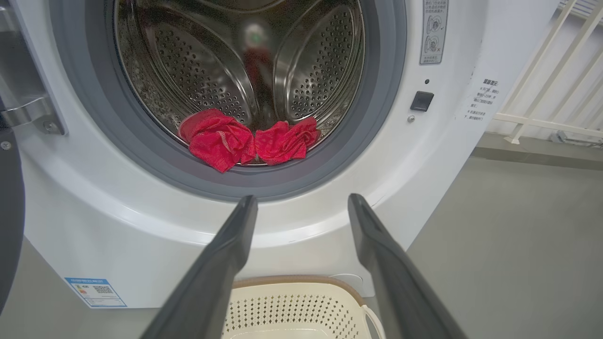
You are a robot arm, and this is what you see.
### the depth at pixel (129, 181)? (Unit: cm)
29.5 cm

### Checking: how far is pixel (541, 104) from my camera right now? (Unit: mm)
1200 mm

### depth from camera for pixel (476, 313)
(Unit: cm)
60.9 cm

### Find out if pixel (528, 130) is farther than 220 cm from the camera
no

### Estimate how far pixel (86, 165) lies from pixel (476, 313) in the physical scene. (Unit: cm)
90.7 cm

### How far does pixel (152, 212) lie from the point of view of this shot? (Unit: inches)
12.9 in

